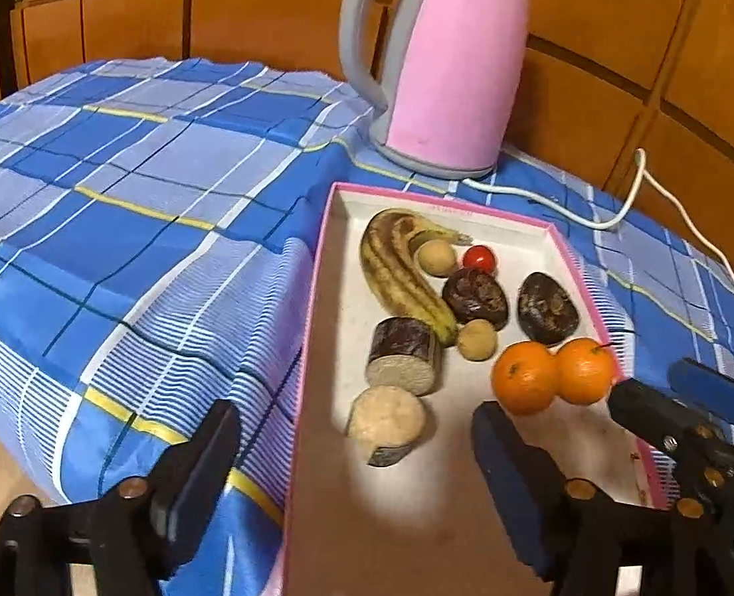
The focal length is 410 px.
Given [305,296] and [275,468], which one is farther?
[305,296]

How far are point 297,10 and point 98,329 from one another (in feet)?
1.816

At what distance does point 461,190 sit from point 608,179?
0.924 ft

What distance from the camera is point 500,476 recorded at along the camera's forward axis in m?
0.090

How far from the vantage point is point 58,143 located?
1.134 feet

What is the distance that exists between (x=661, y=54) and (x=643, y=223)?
0.760 ft

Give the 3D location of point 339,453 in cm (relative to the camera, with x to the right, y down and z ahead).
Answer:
(-1.3, 7.2, 18.0)

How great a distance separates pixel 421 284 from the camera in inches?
9.31

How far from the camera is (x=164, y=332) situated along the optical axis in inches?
8.18

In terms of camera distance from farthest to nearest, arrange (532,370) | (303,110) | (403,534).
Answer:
1. (303,110)
2. (532,370)
3. (403,534)

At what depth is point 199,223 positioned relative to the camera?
0.929 ft

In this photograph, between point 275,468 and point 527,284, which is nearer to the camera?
point 275,468

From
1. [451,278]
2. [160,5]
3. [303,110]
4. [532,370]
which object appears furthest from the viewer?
[160,5]

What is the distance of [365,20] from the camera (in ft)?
0.940

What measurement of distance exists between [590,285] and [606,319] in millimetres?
34

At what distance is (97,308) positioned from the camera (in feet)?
0.674

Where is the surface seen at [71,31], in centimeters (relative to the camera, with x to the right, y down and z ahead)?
(-70.6, -64.6, 62.8)

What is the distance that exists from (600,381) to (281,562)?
18.6 centimetres

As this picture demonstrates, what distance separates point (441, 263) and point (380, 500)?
15.7 centimetres

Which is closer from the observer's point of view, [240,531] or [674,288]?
[240,531]

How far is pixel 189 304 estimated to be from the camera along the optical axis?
0.733 feet

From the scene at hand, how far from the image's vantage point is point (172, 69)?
0.544 metres

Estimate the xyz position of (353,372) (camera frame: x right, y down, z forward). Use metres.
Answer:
(-0.007, 0.039, 0.214)
